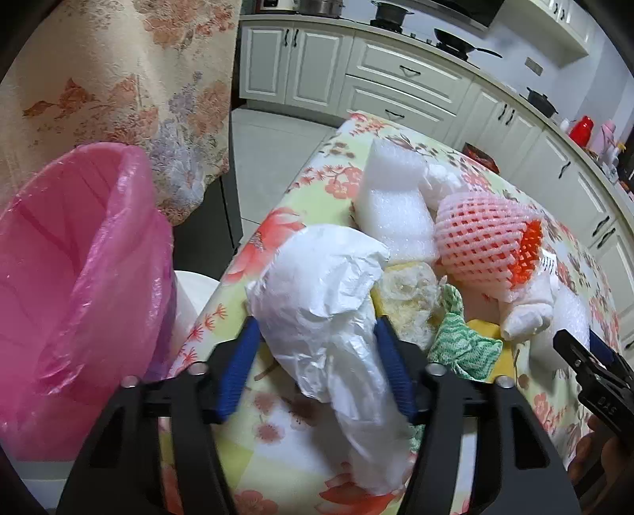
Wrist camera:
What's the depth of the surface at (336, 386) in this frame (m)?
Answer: Roughly 0.096 metres from the viewpoint.
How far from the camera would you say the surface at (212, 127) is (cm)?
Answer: Estimated at 40.4 centimetres.
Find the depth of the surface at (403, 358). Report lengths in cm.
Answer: 8.1 centimetres.
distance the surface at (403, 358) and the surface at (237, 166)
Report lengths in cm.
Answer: Close to 130.5 centimetres.
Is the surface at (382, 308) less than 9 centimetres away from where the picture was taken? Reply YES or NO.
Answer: NO
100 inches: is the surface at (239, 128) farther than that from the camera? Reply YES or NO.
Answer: NO
